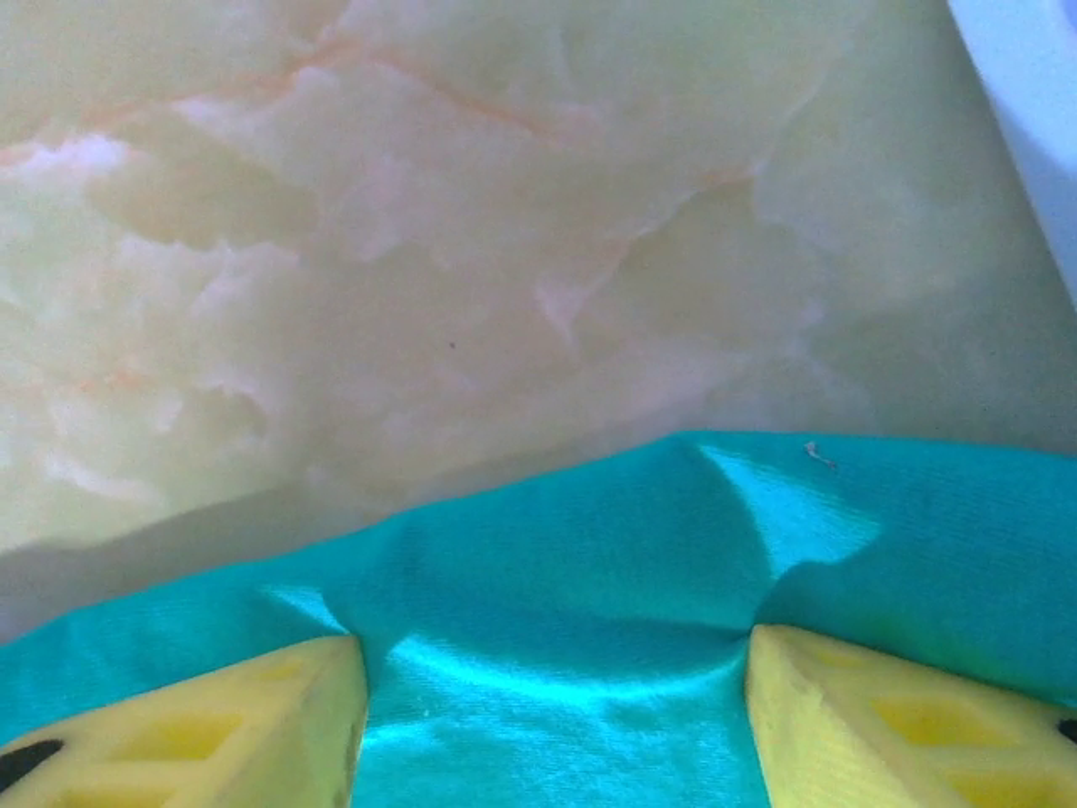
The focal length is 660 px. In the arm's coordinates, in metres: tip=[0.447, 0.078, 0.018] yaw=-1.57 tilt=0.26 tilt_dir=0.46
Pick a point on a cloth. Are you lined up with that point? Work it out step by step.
Cloth: at (556, 675)
Where the gripper would land: (555, 661)
Error right in the picture ≈ 0.000 m
Error up in the picture ≈ 0.001 m
Picture right, in the arm's axes = (cos(yaw), sin(yaw)) = (cos(-1.57), sin(-1.57)) = (0.001, -1.000)
Picture up, in the arm's axes = (-sin(yaw), cos(yaw)) = (1.000, 0.001)
Move = error right × picture right + error up × picture up = 0.000 × (0.001, -1.000) + 0.001 × (1.000, 0.001) = (0.001, 0.000) m
Goal = tip + move = (0.447, 0.078) + (0.001, 0.000) = (0.448, 0.078) m
Length of the move = √(0.001² + 0.000²) = 0.001 m
Lined up (within 0.02 m)? 0.001 < 0.02, so yes
